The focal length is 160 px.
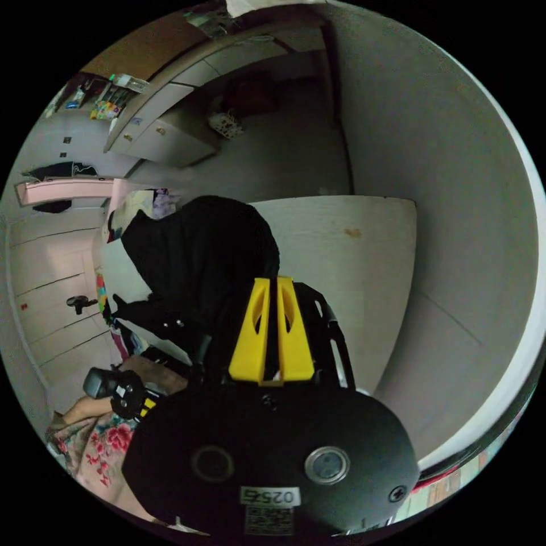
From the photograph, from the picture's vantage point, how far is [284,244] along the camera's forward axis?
26.8cm

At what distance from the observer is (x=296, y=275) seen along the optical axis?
28.0 centimetres
